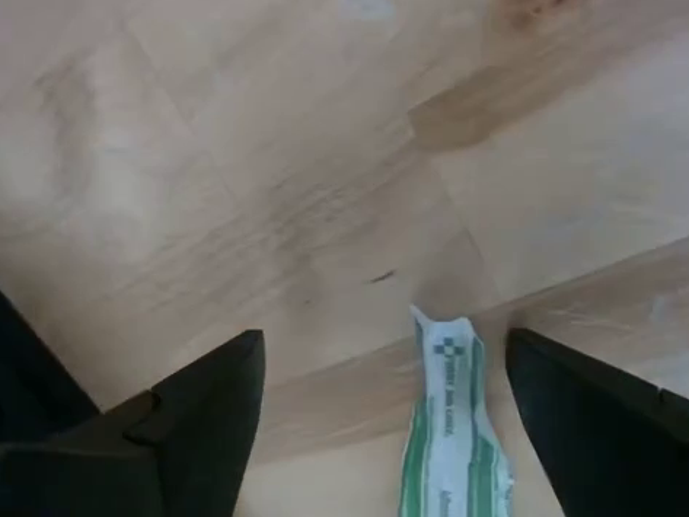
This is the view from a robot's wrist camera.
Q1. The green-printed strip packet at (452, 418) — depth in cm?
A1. The camera is 11.1 cm from the green-printed strip packet at (452, 418).

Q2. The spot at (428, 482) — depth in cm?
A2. The camera is 11.6 cm from the spot at (428, 482).

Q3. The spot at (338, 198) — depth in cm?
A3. The camera is 10.2 cm from the spot at (338, 198).

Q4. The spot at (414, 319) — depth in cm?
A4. The camera is 10.9 cm from the spot at (414, 319).

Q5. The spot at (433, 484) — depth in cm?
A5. The camera is 11.6 cm from the spot at (433, 484).

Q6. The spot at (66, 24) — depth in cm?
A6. The camera is 9.9 cm from the spot at (66, 24).

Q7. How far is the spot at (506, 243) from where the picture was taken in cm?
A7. Roughly 9.8 cm from the viewpoint.

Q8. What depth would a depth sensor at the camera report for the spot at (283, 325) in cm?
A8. Looks like 11.8 cm.

